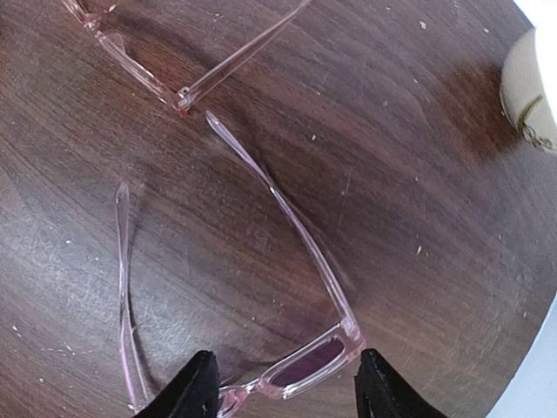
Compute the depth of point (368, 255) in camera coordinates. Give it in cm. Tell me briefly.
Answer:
The distance from the camera to point (368, 255) is 18.4 cm.
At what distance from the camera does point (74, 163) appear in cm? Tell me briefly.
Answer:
The z-distance from the camera to point (74, 163) is 14.4 cm.
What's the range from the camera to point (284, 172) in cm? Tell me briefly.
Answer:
From the viewpoint of this photo, point (284, 172) is 17.0 cm away.
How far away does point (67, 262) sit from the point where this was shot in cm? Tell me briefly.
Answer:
The distance from the camera to point (67, 262) is 14.6 cm.
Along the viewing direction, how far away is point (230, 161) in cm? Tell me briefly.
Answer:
The estimated depth of point (230, 161) from the camera is 16.3 cm.
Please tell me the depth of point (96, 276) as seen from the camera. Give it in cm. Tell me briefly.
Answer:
From the lens, point (96, 276) is about 15.0 cm away.
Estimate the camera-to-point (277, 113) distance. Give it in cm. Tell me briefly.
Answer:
Measured from the camera, point (277, 113) is 16.7 cm away.
